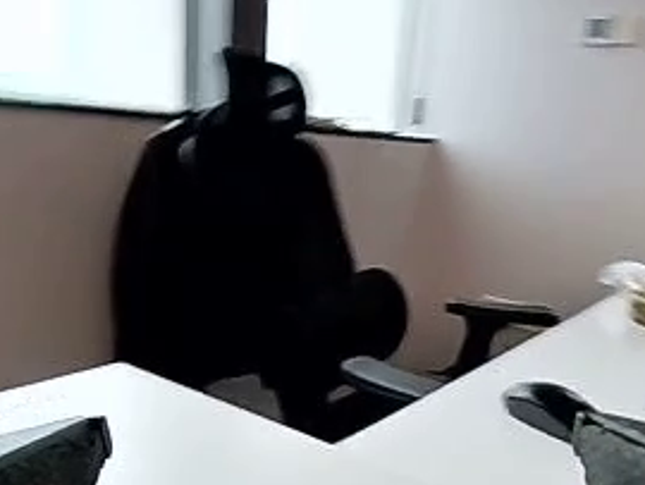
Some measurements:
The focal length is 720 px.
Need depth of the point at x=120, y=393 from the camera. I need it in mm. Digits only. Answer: 609
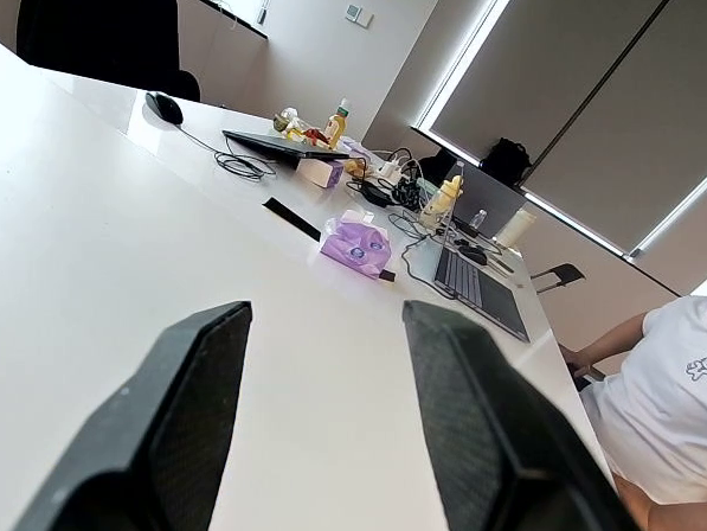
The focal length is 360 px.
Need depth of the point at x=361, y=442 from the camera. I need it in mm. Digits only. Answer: 332
